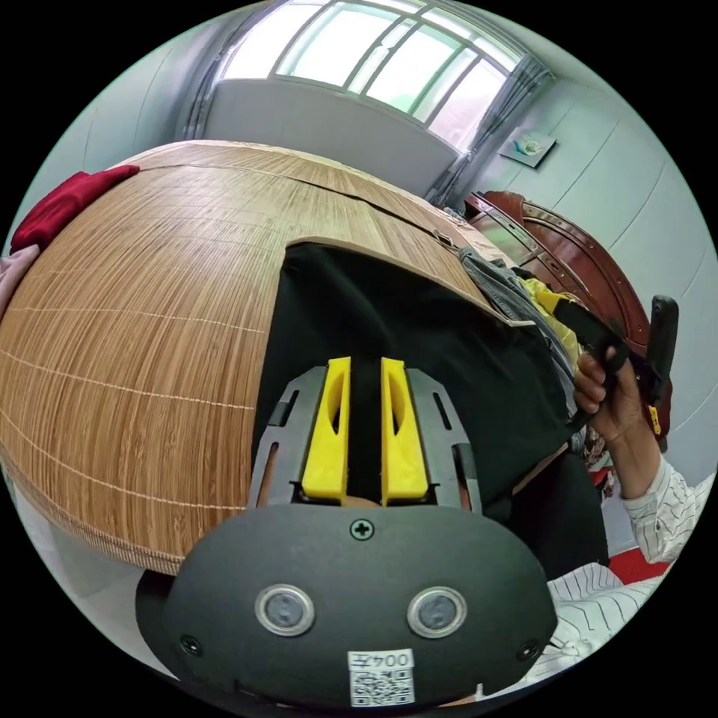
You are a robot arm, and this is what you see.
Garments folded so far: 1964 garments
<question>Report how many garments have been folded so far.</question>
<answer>1964 garments</answer>
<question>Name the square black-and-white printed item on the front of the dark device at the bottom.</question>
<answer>A QR code sticker</answer>
<question>how far between the black pants at [419, 345] and pixel [475, 212]
(Unit: cm)</question>
<answer>246.0 cm</answer>
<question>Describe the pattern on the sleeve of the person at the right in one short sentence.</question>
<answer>The white sleeve has thin dark stripes.</answer>
<question>Please report the distance between the lens and pixel [361, 525]. (Unit: cm)</question>
<answer>4.8 cm</answer>
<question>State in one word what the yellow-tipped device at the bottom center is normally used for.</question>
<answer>Gripping</answer>
<question>Need depth of pixel [409, 477] from the camera. (Unit: cm)</question>
<answer>6.4 cm</answer>
